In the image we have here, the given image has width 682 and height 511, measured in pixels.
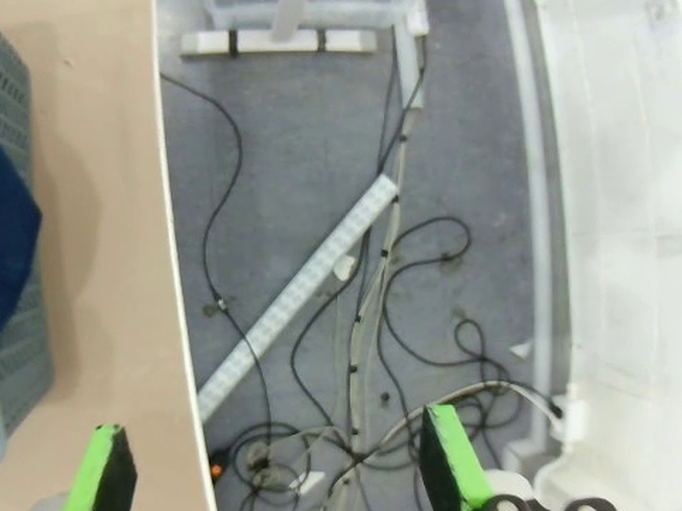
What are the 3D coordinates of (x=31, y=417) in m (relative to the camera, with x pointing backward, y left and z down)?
(-0.351, 0.252, 0.129)

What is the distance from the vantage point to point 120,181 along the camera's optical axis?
0.367 metres

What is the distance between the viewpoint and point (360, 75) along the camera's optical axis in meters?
1.334

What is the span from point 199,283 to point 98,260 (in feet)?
2.984

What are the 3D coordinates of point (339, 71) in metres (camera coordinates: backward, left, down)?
(-1.322, -0.002, -0.495)

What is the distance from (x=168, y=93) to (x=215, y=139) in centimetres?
17.4

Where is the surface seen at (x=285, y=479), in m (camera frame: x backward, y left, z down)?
(-1.300, 0.144, 0.607)

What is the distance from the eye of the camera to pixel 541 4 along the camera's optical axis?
4.462 ft

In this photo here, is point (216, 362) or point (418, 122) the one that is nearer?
point (216, 362)

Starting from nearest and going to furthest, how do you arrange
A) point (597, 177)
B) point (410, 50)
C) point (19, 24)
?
point (19, 24) → point (597, 177) → point (410, 50)

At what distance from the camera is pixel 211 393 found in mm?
1254

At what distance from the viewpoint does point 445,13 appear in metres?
1.391

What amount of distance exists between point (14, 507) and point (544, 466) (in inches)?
56.17

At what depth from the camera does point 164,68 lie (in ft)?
4.009

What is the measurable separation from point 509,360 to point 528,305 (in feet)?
0.564

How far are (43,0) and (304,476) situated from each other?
4.190ft

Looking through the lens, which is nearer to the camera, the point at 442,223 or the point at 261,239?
the point at 261,239

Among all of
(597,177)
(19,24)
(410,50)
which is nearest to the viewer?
(19,24)

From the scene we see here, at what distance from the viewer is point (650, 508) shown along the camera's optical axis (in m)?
1.023

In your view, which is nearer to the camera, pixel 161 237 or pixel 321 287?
pixel 161 237

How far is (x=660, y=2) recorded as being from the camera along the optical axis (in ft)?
2.979

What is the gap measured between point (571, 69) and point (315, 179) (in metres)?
0.790

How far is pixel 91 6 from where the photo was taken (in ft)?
1.171
